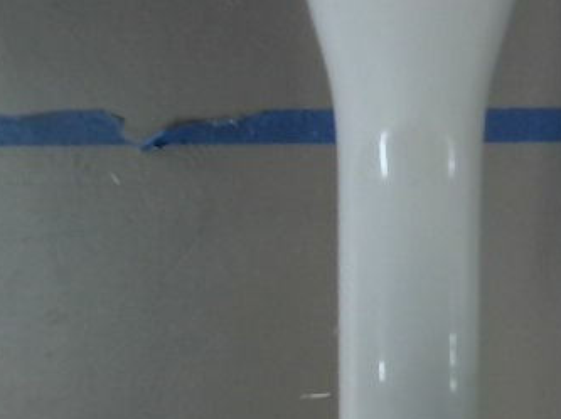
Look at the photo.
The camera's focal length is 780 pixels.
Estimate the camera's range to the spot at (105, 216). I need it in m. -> About 0.234 metres.
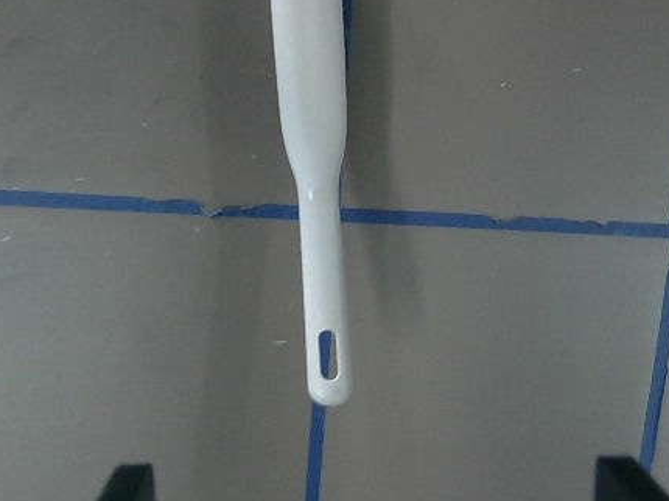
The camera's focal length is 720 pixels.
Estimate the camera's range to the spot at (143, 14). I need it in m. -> About 0.435 metres.
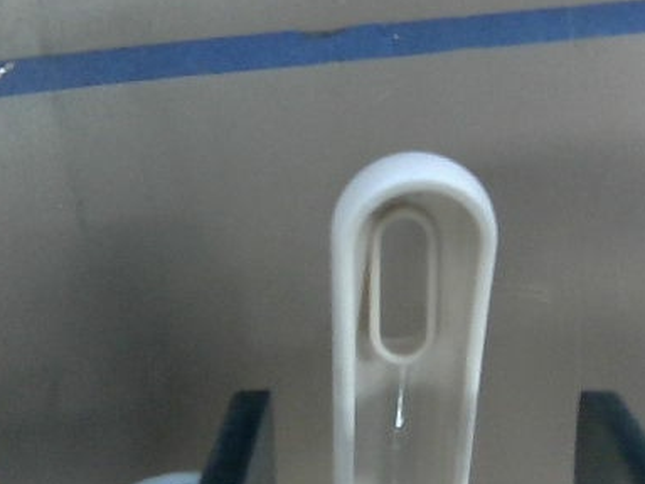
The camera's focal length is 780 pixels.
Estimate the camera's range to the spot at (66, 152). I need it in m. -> About 0.228 metres.
